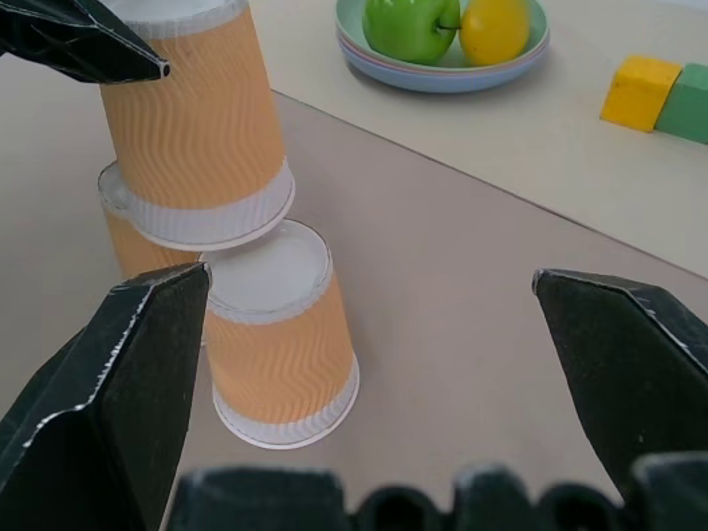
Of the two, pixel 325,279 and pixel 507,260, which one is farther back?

pixel 507,260

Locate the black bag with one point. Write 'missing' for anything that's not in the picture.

missing

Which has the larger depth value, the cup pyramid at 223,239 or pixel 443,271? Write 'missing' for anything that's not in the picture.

pixel 443,271

